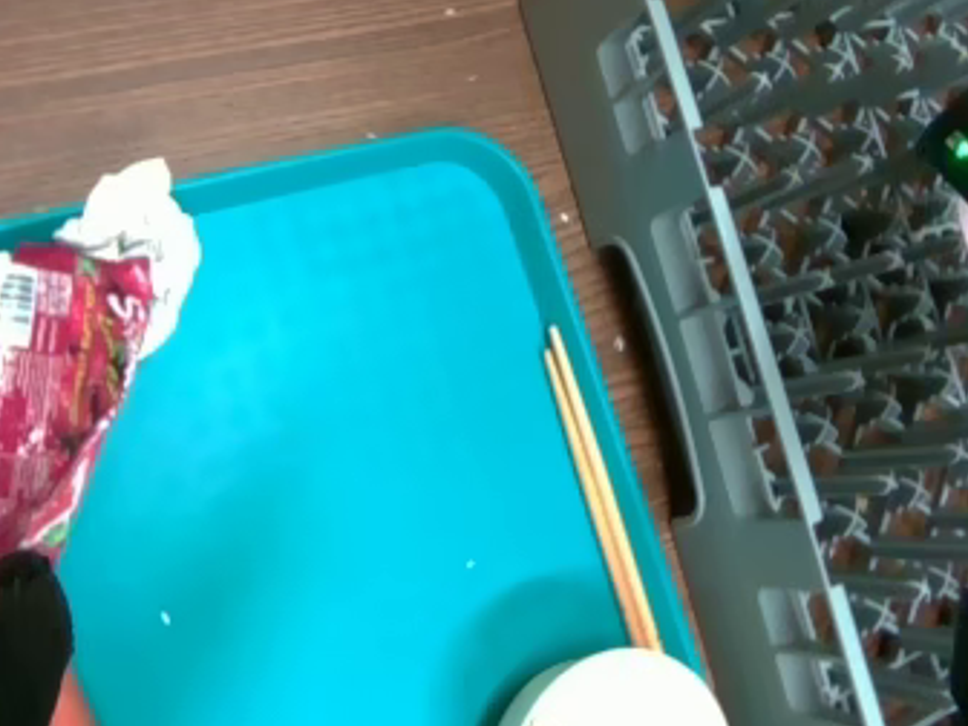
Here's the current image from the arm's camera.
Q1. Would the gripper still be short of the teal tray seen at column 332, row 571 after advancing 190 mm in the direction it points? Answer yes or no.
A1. yes

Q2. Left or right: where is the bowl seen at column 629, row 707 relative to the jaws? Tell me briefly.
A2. Right.

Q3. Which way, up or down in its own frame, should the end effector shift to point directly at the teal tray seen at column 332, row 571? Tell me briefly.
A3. Shift down.

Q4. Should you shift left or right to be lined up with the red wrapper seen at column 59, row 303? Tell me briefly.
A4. I'm going with left.

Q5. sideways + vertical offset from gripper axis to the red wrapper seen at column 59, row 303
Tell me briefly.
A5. You'd move 183 mm left and 105 mm down.

